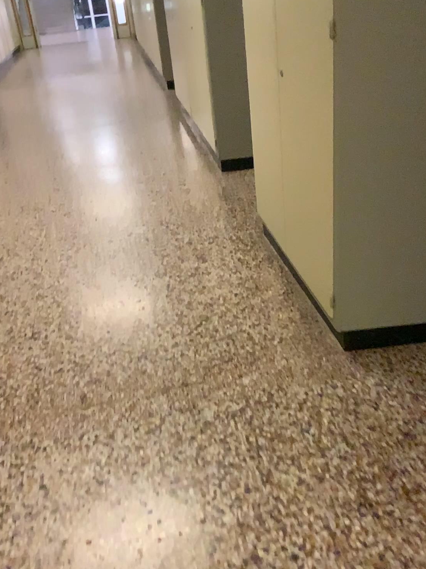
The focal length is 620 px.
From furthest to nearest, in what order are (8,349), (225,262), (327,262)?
(225,262) > (8,349) > (327,262)

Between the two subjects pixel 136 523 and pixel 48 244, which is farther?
pixel 48 244

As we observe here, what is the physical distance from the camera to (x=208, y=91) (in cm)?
440

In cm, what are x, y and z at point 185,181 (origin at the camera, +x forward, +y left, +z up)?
(450, 20, 75)

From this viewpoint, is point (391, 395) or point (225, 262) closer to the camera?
point (391, 395)

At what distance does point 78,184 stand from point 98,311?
2.11m

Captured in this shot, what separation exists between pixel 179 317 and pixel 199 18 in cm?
259

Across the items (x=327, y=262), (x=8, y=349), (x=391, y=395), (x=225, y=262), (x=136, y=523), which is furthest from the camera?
(x=225, y=262)

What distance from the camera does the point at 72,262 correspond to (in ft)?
11.4

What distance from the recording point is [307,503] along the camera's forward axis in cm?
174

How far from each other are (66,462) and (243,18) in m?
2.12

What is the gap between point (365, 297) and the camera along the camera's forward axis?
7.35 feet

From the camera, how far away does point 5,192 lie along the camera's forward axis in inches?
189

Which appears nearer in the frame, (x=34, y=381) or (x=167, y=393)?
(x=167, y=393)

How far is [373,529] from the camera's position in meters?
1.63

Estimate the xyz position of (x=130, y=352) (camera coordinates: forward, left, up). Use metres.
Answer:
(2.57, 0.34, -0.28)

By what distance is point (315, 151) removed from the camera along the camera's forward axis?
2253 millimetres

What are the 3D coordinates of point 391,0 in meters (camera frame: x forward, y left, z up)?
(1.83, -0.53, 0.83)

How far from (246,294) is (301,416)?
916 millimetres

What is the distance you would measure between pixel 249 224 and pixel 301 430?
185 cm

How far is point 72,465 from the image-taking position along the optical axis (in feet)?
6.56

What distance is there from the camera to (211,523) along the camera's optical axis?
5.63 feet

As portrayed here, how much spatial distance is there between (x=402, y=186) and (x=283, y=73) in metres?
0.68
